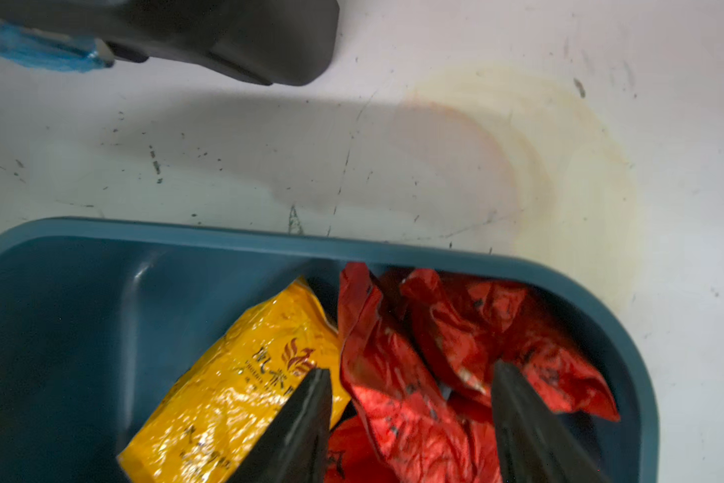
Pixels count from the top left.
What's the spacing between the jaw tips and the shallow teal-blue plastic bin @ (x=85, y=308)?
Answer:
Around 16.8 centimetres
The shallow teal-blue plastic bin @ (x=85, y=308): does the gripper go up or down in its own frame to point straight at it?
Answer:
Down
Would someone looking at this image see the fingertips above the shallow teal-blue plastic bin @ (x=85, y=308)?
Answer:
No
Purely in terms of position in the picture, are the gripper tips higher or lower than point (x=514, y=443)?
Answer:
Higher
